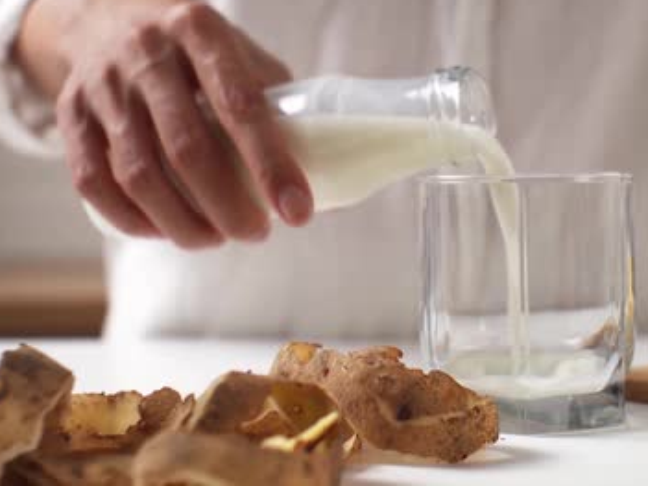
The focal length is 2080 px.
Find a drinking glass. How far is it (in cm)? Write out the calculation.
Location: (530, 292)
Opposite edges: (497, 176), (571, 429)
Size in the image = sqrt((571 - 497)^2 + (429 - 176)^2) = 264 px
Real size: about 10.1 cm
Depth = focal length * real size / size in the image = 2080 * 10.1 / 264 = 79.6 cm
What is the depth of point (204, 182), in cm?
98.8
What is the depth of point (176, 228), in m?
1.034
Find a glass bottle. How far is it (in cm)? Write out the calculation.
Location: (375, 130)
Opposite edges: (84, 204), (493, 111)
Size in the image = sqrt((493 - 84)^2 + (204 - 111)^2) = 419 px
Real size: about 18.5 cm
Depth = focal length * real size / size in the image = 2080 * 18.5 / 419 = 91.8 cm
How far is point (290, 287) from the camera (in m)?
1.303
